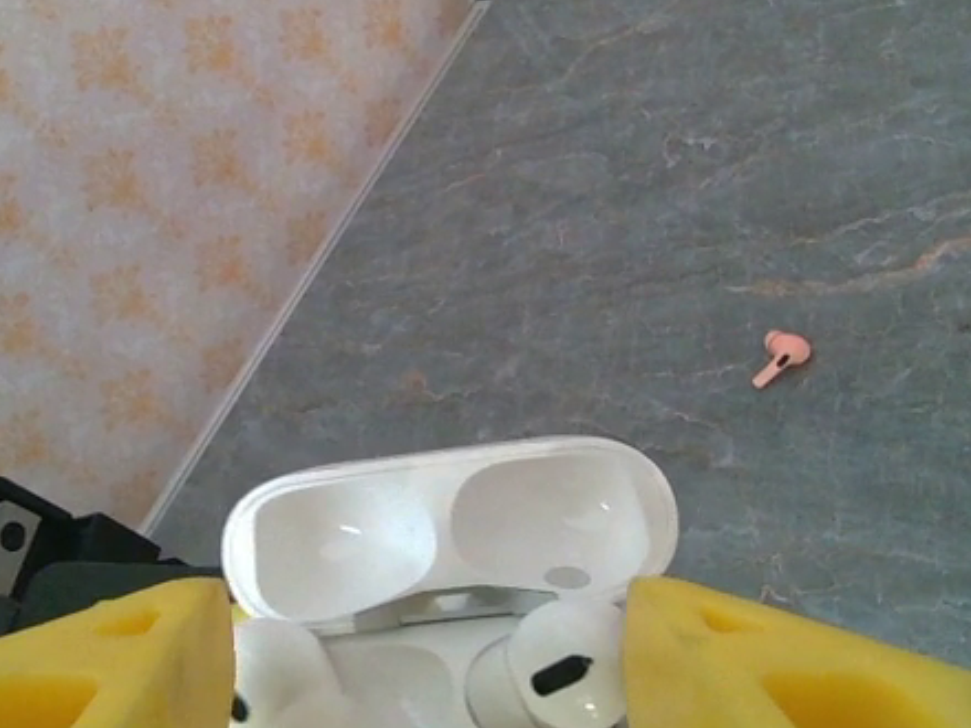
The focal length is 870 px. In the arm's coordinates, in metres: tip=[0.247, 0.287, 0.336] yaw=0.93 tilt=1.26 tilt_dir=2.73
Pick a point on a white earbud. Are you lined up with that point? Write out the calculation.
White earbud: pixel (543, 687)
Going straight down, the gripper lands at: (513, 663)
Error right in the image ≈ 0.004 m
Error up in the image ≈ -0.003 m
Image right, in the arm's axes = (cos(yaw), sin(yaw)) = (cos(0.93), sin(0.93)) = (0.598, 0.802)
Image up, in the arm's axes = (-sin(yaw), cos(yaw)) = (-0.802, 0.598)
Move = error right × image right + error up × image up = 0.004 × (0.598, 0.802) + (-0.003) × (-0.802, 0.598) = (0.005, 0.001) m
New position = tip + move = (0.247, 0.287) + (0.005, 0.001) = (0.252, 0.288) m
Distance to move = √(0.005² + 0.001²) = 0.005 m
Lined up (within 0.02 m)? 0.005 < 0.02, so yes
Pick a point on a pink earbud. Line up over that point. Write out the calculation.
Pink earbud: pixel (791, 349)
Going straight down, the gripper lands at: (513, 663)
Error right in the image ≈ 0.007 m
Error up in the image ≈ 0.227 m
Image right, in the arm's axes = (cos(yaw), sin(yaw)) = (cos(0.93), sin(0.93)) = (0.598, 0.802)
Image up, in the arm's axes = (-sin(yaw), cos(yaw)) = (-0.802, 0.598)
Move = error right × image right + error up × image up = 0.007 × (0.598, 0.802) + 0.227 × (-0.802, 0.598) = (-0.178, 0.141) m
New position = tip + move = (0.247, 0.287) + (-0.178, 0.141) = (0.069, 0.428) m
Distance to move = √((-0.178)² + 0.141²) = 0.227 m
Already lined up (within 0.02 m)? 0.227 ≥ 0.02, so no
